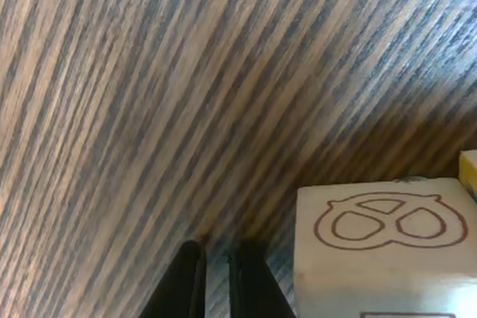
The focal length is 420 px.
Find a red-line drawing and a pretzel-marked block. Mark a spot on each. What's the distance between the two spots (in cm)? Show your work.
Red-line drawing: pixel (406, 205), depth ≈ 7.2 cm
Pretzel-marked block: pixel (411, 278), depth ≈ 5.7 cm
Difference across the image ≈ 0.9 cm
Depth difference = 7.2 − 5.7 = 1.5 cm
Straight-line distance = √(difference across the image² + depth difference²) = √(0.9² + 1.5²) = 1.7 cm
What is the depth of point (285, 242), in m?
0.092
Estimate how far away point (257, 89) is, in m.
0.082
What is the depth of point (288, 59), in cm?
7.9
